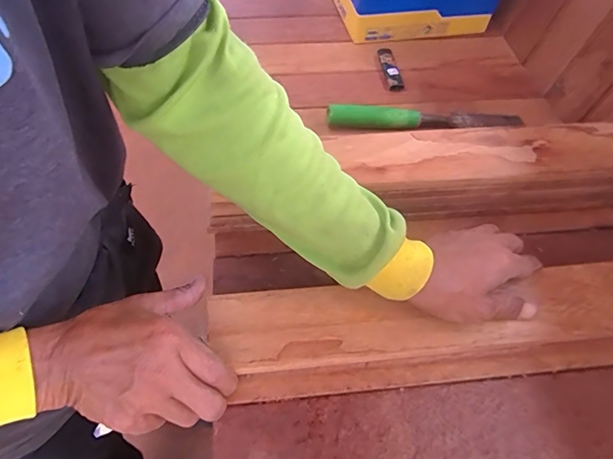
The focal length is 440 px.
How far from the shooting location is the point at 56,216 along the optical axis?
258mm

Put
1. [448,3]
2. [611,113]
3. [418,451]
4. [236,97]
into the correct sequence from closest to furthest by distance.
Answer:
1. [236,97]
2. [418,451]
3. [611,113]
4. [448,3]

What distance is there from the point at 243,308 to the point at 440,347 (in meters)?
0.161

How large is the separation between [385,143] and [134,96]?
0.240 metres

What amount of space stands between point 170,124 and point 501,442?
0.331 metres

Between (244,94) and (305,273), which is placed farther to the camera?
(305,273)

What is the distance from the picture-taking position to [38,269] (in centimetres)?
27.1

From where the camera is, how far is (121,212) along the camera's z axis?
1.577ft

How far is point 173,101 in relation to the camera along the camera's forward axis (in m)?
0.260

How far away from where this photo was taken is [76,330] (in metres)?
0.296

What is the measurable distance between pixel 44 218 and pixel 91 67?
94mm

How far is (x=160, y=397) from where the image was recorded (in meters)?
0.289

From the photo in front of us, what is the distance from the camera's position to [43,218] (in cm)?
25.3

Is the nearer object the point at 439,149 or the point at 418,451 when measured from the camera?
the point at 418,451

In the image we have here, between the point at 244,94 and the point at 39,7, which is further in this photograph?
the point at 244,94

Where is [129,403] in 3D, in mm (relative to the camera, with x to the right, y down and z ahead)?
(-117, 114, 285)

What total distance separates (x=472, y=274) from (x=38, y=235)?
29.6cm

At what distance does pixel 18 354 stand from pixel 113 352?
0.189ft

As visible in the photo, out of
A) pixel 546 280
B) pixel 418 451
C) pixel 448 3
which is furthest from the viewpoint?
pixel 448 3

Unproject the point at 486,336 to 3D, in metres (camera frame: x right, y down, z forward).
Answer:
(0.145, 0.086, 0.360)

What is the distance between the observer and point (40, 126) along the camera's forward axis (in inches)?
8.59

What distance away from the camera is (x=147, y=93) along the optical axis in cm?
26.2

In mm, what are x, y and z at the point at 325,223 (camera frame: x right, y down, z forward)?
(13, -4, 310)
